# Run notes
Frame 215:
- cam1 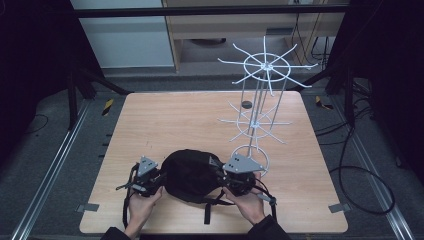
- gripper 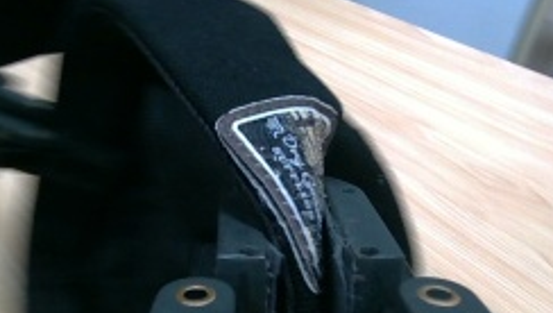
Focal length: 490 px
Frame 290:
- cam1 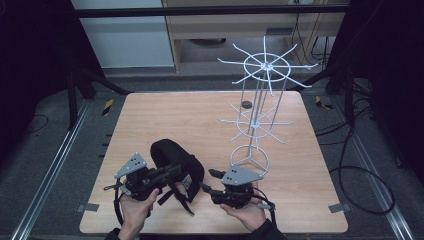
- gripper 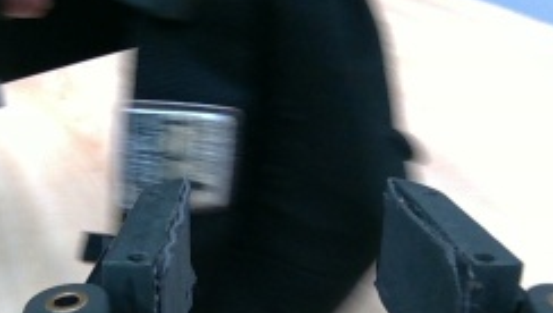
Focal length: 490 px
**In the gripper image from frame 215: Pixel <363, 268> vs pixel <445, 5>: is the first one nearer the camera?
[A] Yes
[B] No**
[A] Yes

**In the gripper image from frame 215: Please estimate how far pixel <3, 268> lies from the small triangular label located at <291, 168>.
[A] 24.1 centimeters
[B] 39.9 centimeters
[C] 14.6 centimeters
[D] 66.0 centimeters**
[A] 24.1 centimeters

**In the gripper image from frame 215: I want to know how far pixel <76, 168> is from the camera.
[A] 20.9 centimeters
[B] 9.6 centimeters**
[A] 20.9 centimeters

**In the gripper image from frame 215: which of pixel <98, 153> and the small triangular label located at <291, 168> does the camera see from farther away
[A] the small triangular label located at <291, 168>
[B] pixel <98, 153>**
[B] pixel <98, 153>

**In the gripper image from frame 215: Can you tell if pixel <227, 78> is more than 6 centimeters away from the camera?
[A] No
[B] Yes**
[B] Yes

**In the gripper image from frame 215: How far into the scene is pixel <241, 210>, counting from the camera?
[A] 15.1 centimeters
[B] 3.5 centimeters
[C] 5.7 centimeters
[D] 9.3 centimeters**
[D] 9.3 centimeters

